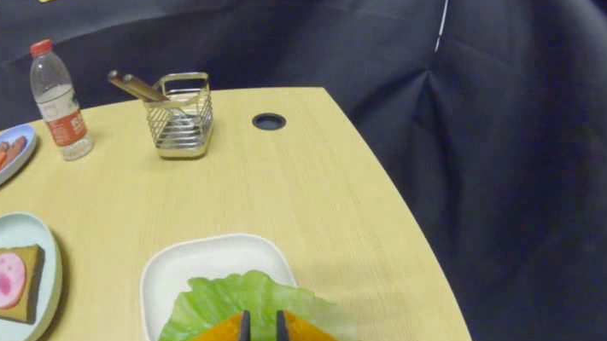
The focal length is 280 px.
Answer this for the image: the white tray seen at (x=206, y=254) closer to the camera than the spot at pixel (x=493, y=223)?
yep
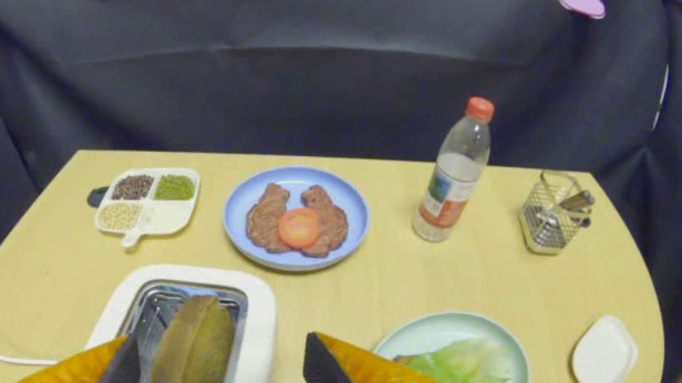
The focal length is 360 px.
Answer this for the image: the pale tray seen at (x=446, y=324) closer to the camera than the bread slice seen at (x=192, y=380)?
nope
